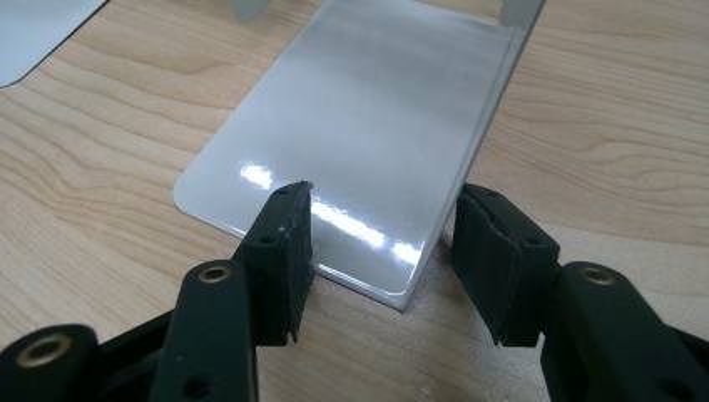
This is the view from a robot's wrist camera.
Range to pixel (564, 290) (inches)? 2.5 inches
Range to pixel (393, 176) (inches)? 4.8 inches
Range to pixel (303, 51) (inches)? 6.1 inches
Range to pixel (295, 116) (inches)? 5.4 inches
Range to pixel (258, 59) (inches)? 6.1 inches
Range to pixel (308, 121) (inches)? 5.4 inches
